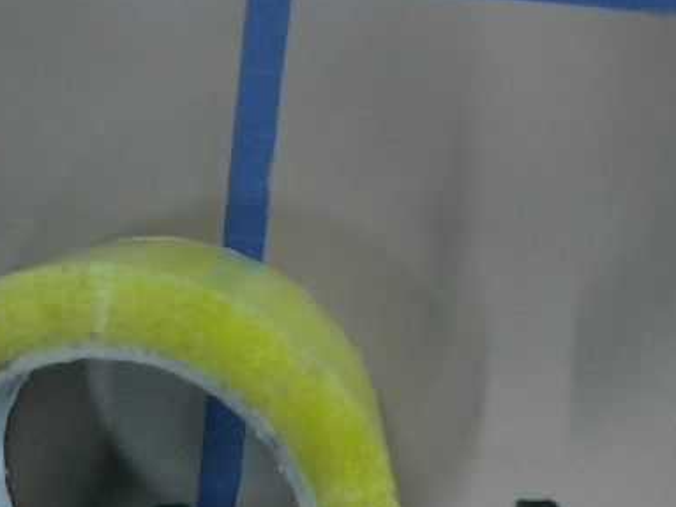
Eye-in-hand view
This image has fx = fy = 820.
From the lens, pixel column 127, row 145 is about 19cm away.
Measured from the camera, pixel column 366, row 177 is 19cm away.
Relative to the camera, pixel column 636, row 375 sits at a depth of 20cm.
The depth of pixel column 436, row 354 is 20cm.
From where the picture was taken, pixel column 449, row 18 is about 19cm away.
By my estimate, pixel column 583, row 36 is 19cm from the camera.
The estimated depth of pixel column 145, row 182 from the camera is 19cm.
